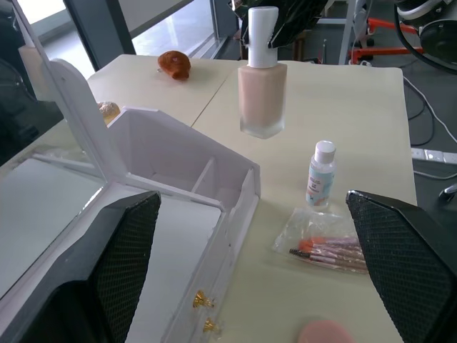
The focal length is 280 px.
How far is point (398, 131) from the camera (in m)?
0.48
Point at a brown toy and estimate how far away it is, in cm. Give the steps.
Pixel: (175, 63)
Edges: (163, 53), (189, 74)
Size in the image = √((189 - 163)² + (74 - 53)²) = 33 px
Real size ≈ 8.4 cm
Depth = focal length × real size / size in the image = 280 × 8.4 / 33 = 71.3 cm
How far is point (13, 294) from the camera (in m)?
0.21
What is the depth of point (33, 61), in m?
0.20
